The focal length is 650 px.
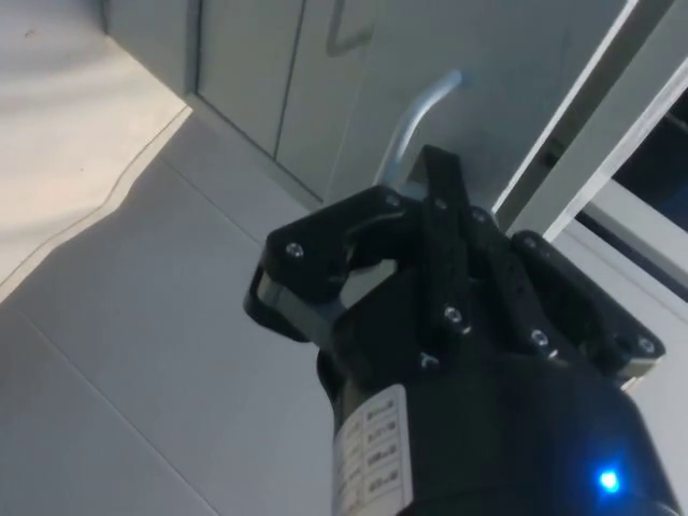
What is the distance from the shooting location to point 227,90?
429mm

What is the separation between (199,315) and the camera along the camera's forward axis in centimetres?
122.2

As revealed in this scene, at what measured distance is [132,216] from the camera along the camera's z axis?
1.267 metres

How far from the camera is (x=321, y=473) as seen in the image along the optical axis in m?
1.151

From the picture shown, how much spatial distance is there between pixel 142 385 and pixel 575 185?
3.453 feet

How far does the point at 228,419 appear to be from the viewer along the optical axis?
1.180m

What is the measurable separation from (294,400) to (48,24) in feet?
2.790

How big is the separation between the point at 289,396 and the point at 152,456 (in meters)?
0.263

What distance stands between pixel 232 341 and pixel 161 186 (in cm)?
33.6

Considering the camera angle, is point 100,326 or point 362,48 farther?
point 100,326

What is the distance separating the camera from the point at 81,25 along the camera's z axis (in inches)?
18.34

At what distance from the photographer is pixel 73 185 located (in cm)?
57.4

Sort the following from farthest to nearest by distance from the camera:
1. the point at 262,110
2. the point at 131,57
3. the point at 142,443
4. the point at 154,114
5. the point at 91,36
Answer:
the point at 142,443, the point at 154,114, the point at 131,57, the point at 91,36, the point at 262,110

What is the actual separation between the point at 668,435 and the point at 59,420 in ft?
3.416

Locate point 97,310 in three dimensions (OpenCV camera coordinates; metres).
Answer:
(-0.467, 0.076, 1.234)

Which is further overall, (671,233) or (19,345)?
(671,233)

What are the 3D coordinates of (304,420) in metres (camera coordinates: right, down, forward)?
(-0.075, 0.272, 1.176)

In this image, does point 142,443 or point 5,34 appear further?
point 142,443

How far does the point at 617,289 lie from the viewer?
1123 mm

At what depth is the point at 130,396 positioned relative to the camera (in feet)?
3.914

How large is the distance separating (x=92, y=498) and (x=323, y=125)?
100.5 cm

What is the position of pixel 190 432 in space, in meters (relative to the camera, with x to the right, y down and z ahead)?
(-0.279, 0.292, 1.177)

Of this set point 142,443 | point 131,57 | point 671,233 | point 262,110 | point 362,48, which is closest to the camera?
point 362,48
